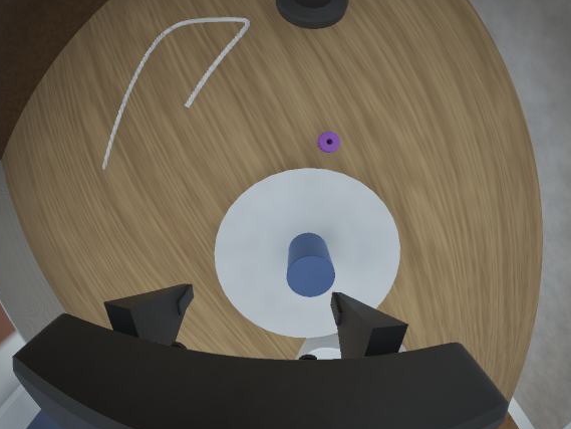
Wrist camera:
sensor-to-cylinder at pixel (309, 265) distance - 225 millimetres.
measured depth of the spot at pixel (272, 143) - 268 millimetres.
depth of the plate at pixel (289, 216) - 284 millimetres.
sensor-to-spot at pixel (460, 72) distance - 228 millimetres.
